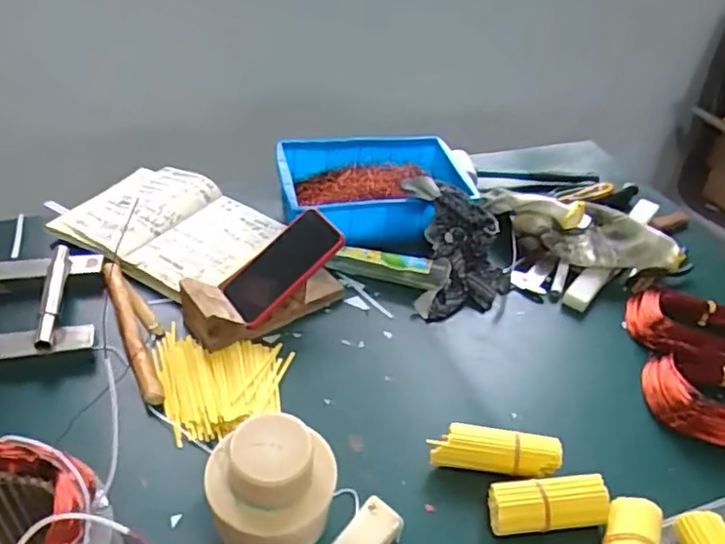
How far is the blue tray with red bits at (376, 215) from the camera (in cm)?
99.2
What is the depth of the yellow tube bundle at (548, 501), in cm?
61.5
